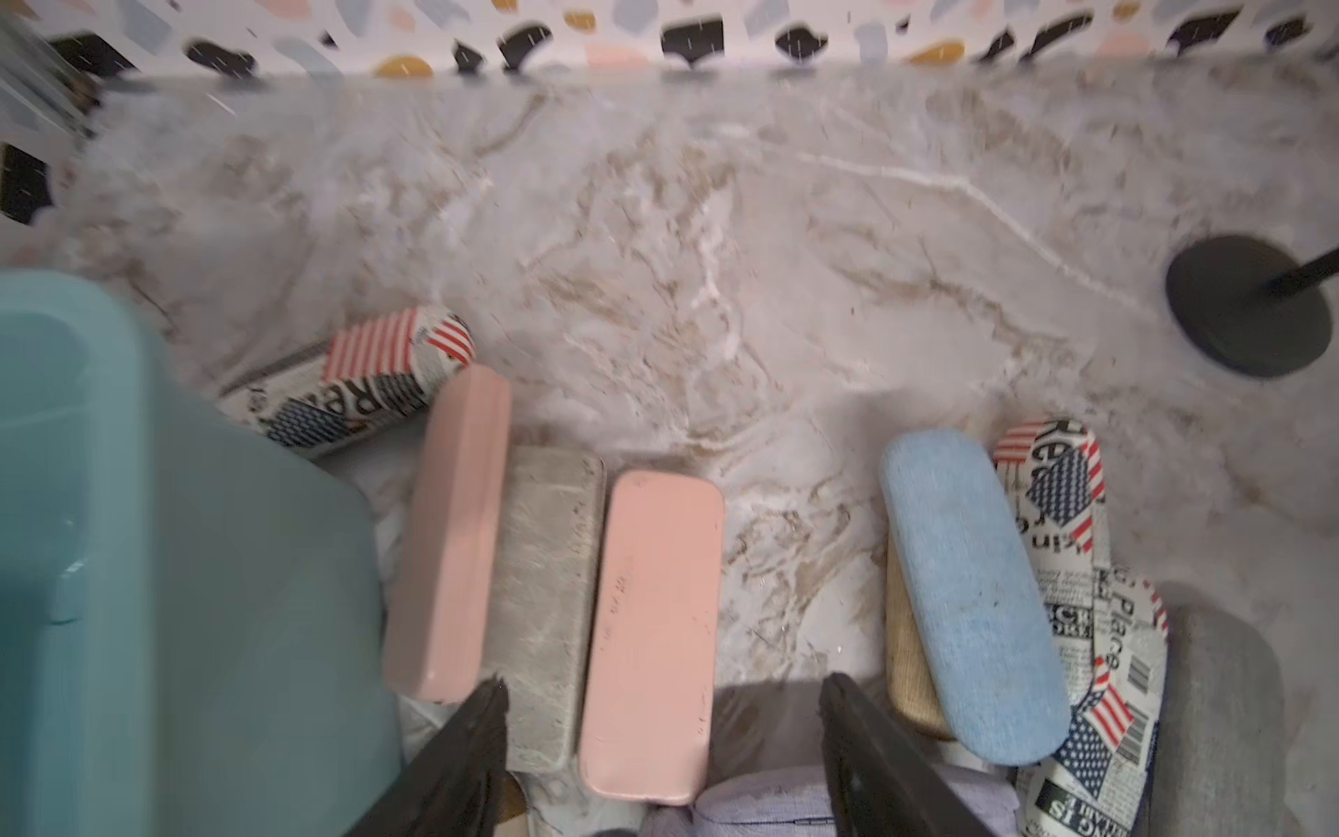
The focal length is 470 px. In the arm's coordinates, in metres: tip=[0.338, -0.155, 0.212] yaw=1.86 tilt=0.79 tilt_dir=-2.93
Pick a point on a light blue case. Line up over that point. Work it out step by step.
Light blue case: at (978, 608)
Where the gripper would land: (638, 638)
Gap right in the image: about 0.169 m
Gap up in the image: about 0.015 m
Image right, in the arm's axes = (cos(yaw), sin(yaw)) = (cos(1.86), sin(1.86)) = (-0.285, 0.958)
Image up, in the arm's axes = (-sin(yaw), cos(yaw)) = (-0.958, -0.285)
Move = gap right * image right + gap up * image up = 0.169 * (-0.285, 0.958) + 0.015 * (-0.958, -0.285) = (-0.063, 0.158) m
Goal = tip + move = (0.338, -0.155) + (-0.063, 0.158) = (0.275, 0.003) m
Distance to move = sqrt((-0.063)^2 + 0.158^2) = 0.170 m
Lined up before moving (within 0.02 m)? 0.170 >= 0.02, so no
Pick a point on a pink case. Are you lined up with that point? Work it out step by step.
Pink case: at (653, 643)
Where the gripper would land: (638, 638)
Gap right in the image: about 0.008 m
Gap up in the image: about -0.002 m
Image right, in the arm's axes = (cos(yaw), sin(yaw)) = (cos(1.86), sin(1.86)) = (-0.285, 0.958)
Image up, in the arm's axes = (-sin(yaw), cos(yaw)) = (-0.958, -0.285)
Move = gap right * image right + gap up * image up = 0.008 * (-0.285, 0.958) + (-0.002) * (-0.958, -0.285) = (0.000, 0.008) m
Goal = tip + move = (0.338, -0.155) + (0.000, 0.008) = (0.338, -0.147) m
Distance to move = sqrt(0.000^2 + 0.008^2) = 0.008 m
Lined up (within 0.02 m)? 0.008 < 0.02, so yes
